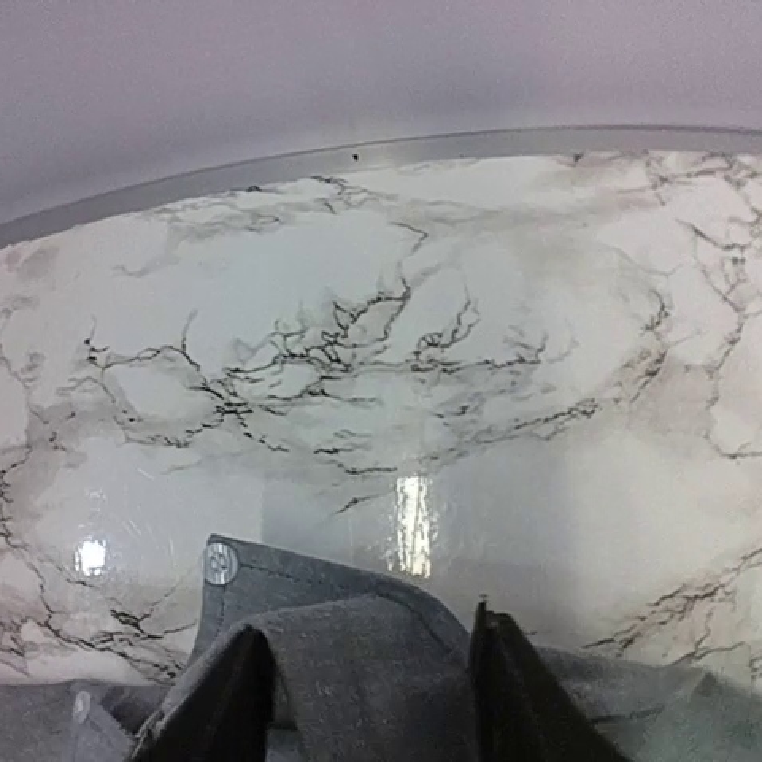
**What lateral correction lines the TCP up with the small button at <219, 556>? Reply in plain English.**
The TCP must translate sideways to align with the small button at <219, 556>, by 4.5 centimeters to the left.

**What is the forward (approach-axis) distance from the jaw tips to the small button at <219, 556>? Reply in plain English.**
For the fingertips to be even with the small button at <219, 556>, the arm must advance 6.3 centimeters.

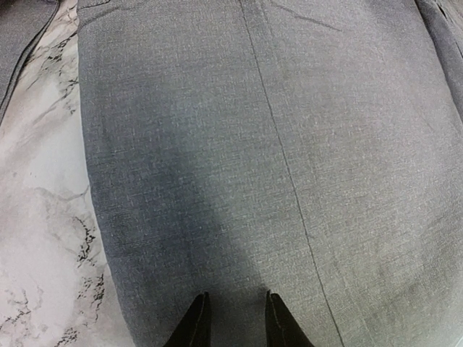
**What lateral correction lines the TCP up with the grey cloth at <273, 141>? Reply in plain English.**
The TCP must translate sideways to align with the grey cloth at <273, 141>, by 1.5 centimeters to the right.

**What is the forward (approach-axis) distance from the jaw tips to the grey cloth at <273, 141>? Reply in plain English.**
For the fingertips to be even with the grey cloth at <273, 141>, the arm must advance 4.0 centimeters.

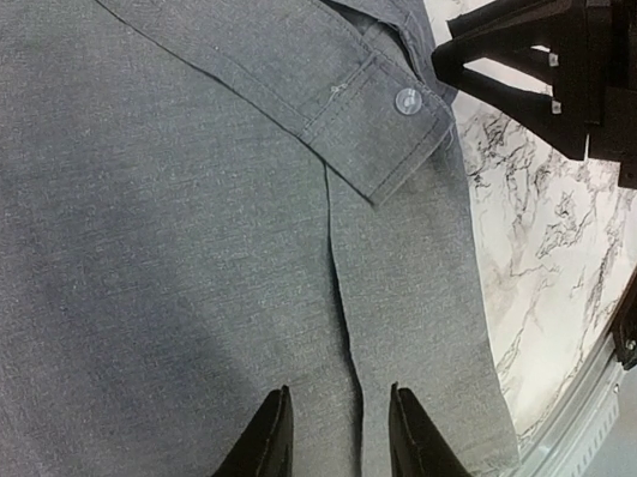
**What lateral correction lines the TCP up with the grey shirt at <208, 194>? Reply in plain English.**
The TCP must translate sideways to align with the grey shirt, by 5.4 centimeters to the left.

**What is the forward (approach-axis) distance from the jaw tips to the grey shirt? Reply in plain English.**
For the fingertips to be even with the grey shirt, the arm must advance 8.2 centimeters.

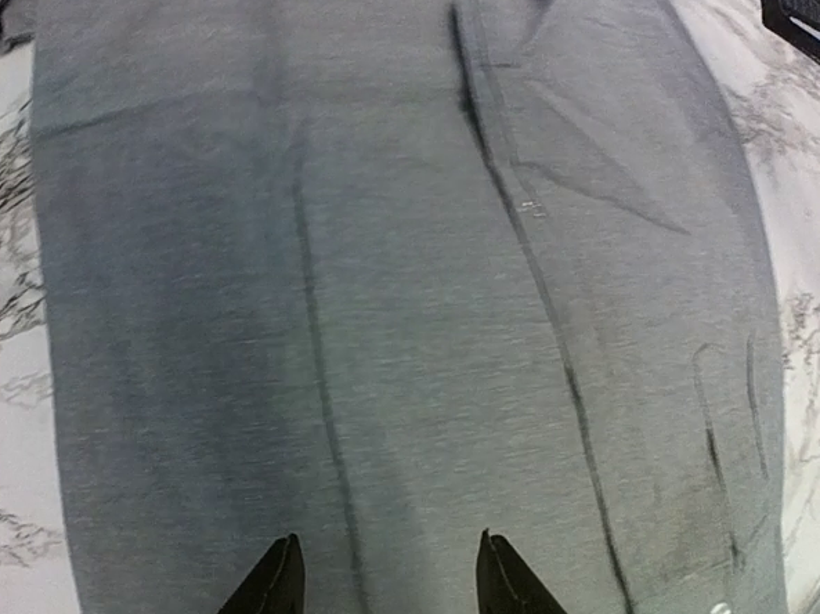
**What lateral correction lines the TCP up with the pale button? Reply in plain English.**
The TCP must translate sideways to align with the pale button, by 17.5 centimeters to the right.

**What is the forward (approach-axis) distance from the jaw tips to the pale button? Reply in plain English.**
For the fingertips to be even with the pale button, the arm must advance 2.6 centimeters.

